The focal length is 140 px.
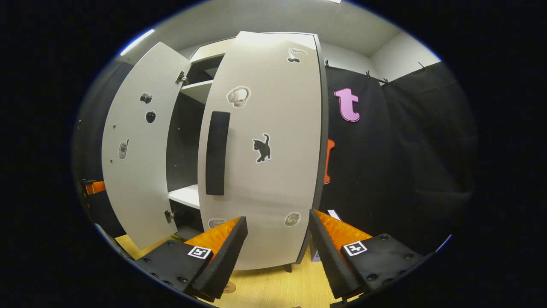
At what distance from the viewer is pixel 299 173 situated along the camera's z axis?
34.1 cm

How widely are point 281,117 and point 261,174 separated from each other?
0.167m

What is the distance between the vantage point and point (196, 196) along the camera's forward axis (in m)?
0.434

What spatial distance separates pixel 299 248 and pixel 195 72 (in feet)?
2.967

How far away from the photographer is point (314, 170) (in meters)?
0.344

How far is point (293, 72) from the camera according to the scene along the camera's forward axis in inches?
12.70

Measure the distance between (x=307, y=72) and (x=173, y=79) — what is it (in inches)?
18.57

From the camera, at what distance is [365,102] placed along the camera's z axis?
0.794 meters

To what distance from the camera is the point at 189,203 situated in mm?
368

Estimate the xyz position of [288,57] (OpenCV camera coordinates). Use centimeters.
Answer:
(4.7, -35.2, 31.7)

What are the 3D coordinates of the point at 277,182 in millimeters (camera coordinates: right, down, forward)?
(11, 71, 335)

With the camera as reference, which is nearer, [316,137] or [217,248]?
[217,248]

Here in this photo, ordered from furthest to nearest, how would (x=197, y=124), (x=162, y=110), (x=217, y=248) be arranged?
(x=197, y=124), (x=162, y=110), (x=217, y=248)

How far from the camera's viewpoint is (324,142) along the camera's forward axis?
0.342 meters

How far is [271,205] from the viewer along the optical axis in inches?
13.25

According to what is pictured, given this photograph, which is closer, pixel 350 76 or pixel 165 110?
pixel 165 110

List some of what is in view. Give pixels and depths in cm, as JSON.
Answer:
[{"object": "sticker-covered white two-door cabinet", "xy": [264, 149], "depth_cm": 32.5}]

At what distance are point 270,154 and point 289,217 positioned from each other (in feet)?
0.664
